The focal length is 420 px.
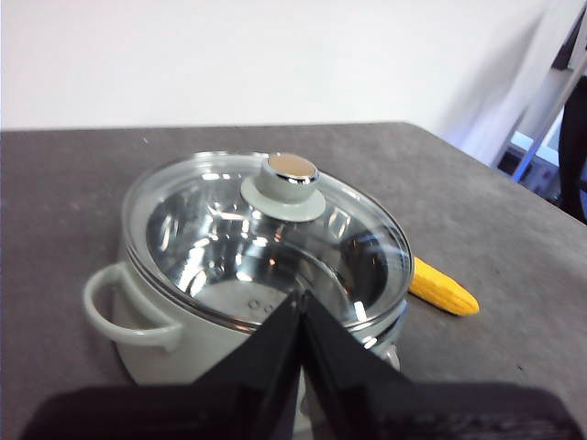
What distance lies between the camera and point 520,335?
0.53m

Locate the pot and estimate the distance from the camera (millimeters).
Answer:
[175, 352], 273 millimeters

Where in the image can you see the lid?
(276, 234)

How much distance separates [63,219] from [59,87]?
260 mm

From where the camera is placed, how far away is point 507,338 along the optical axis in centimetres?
51.2

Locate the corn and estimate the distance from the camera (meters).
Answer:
(442, 289), 0.507 meters

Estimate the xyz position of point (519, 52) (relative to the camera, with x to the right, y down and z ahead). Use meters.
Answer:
(0.678, -0.520, 1.295)

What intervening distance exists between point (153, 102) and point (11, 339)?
1.577 ft

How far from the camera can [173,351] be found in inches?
10.77

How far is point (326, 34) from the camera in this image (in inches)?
33.24

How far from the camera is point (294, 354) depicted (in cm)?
10.7

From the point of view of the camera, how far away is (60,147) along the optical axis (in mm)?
613

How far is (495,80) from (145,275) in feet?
4.42

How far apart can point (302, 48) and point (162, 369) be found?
70.7cm

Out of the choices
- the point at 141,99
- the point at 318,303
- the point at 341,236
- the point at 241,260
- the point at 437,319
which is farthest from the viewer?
the point at 141,99

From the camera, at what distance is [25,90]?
60.5cm

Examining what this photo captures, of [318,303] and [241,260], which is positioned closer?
[318,303]

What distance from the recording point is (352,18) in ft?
2.82

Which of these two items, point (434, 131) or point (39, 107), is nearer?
point (39, 107)

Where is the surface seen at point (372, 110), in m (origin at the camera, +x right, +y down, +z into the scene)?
(0.184, -0.280, 1.058)
